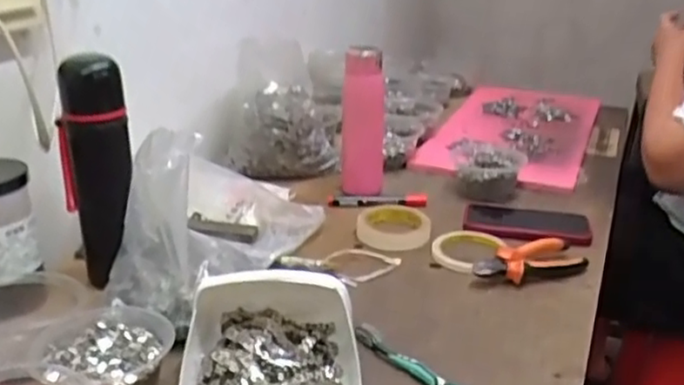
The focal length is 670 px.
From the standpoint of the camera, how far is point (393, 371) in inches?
24.88

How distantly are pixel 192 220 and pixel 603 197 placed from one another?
0.620 meters

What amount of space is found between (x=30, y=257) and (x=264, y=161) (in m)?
0.419

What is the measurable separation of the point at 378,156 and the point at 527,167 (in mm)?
278

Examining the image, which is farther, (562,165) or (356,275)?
(562,165)

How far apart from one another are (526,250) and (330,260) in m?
0.233

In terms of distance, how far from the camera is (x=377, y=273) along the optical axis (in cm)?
80.6

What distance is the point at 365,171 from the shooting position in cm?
125.3

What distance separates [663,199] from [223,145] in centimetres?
77.6

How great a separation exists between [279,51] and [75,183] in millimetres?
409

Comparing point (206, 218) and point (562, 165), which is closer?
point (206, 218)

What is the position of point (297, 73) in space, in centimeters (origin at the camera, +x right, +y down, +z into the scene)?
(-7.0, -18.6, 105.0)

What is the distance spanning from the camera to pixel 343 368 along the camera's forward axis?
613 mm

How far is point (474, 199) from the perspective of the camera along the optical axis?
3.303 ft

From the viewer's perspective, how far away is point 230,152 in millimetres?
1067

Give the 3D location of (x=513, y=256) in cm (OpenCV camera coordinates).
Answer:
(20.1, 7.5, 78.4)

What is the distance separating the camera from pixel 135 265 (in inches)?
27.02

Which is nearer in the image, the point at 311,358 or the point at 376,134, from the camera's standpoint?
the point at 311,358

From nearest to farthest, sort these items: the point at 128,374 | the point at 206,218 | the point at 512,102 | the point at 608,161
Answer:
the point at 128,374, the point at 206,218, the point at 608,161, the point at 512,102

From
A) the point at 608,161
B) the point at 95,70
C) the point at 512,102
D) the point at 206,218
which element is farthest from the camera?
the point at 512,102

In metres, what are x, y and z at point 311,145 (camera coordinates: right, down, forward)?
(-0.047, -0.073, 1.054)

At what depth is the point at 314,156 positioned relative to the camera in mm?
1058

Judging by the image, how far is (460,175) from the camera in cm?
101.1
